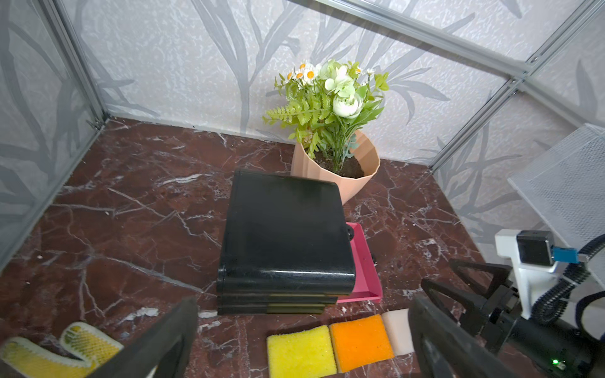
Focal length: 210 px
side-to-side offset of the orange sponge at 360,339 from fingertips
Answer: right 11.4 cm
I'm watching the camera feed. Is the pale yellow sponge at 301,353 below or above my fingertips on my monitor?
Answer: below
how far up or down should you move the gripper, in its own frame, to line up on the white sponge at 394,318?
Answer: down 34.1 cm
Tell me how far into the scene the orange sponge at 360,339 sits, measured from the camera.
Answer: 40.7 cm
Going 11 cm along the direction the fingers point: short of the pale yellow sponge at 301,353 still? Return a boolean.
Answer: true
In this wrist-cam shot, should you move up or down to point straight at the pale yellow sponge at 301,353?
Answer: down
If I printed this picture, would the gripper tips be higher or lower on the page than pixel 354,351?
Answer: higher
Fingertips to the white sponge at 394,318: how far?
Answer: 45.0 cm
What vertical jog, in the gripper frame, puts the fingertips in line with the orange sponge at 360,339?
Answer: down 33.9 cm
